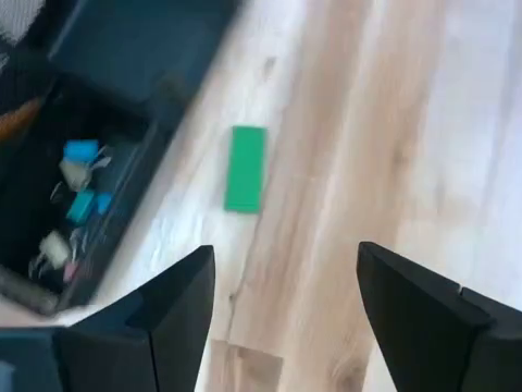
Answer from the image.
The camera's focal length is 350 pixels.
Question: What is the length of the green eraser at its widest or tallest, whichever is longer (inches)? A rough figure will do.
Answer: About 2 inches

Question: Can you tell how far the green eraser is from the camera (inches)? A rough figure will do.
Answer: About 8 inches

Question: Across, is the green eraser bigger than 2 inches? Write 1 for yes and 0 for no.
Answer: 0

